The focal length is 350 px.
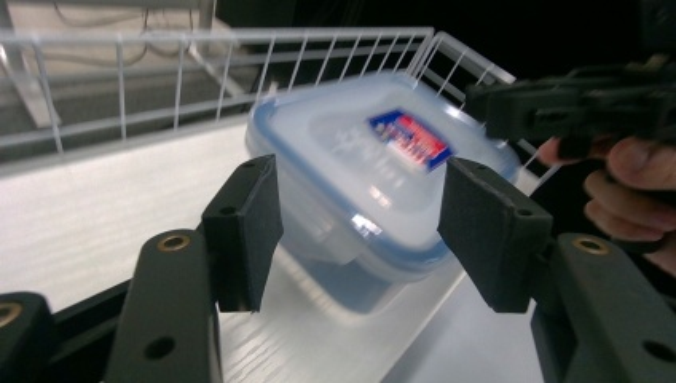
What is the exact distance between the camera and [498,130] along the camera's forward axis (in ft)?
0.57

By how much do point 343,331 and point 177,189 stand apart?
9.71 inches

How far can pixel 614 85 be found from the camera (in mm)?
201

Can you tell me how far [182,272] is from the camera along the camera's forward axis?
6.7 cm

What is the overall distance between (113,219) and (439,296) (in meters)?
0.37

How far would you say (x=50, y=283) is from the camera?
0.945 feet

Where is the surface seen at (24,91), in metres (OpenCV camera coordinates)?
(-0.380, -0.121, 0.417)

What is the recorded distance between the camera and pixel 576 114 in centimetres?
16.4

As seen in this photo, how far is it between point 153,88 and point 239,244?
1.735 ft

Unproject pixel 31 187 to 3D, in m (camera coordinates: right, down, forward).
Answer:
(-0.303, -0.004, 0.339)

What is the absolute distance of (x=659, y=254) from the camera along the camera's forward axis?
214mm

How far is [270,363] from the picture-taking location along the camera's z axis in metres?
0.29

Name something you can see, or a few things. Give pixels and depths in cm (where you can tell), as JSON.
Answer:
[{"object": "shelf", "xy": [98, 216], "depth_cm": 34.3}, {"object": "container", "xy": [375, 182]}]

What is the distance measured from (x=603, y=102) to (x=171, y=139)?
1.495ft

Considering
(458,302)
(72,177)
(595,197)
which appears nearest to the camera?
(595,197)

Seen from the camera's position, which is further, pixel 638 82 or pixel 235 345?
pixel 235 345

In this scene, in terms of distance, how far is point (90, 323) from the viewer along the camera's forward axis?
0.07 meters

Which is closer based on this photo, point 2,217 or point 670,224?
point 670,224
